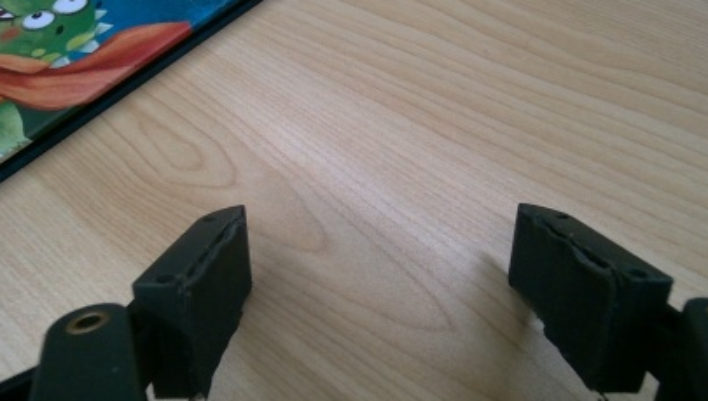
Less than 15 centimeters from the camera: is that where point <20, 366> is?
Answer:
Yes.
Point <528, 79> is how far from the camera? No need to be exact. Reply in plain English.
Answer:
Relative to the camera, point <528, 79> sits at a depth of 14 centimeters.
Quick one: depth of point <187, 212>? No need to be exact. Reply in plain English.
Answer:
Point <187, 212> is at a depth of 11 centimeters.
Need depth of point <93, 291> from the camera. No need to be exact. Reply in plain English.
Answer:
In camera coordinates, point <93, 291> has a depth of 10 centimeters.
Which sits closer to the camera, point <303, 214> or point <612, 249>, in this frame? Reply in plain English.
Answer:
Comparing how far point <303, 214> and point <612, 249> are from the camera, the nearer is point <612, 249>.
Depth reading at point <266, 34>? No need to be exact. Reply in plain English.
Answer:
The depth at point <266, 34> is 15 centimeters.
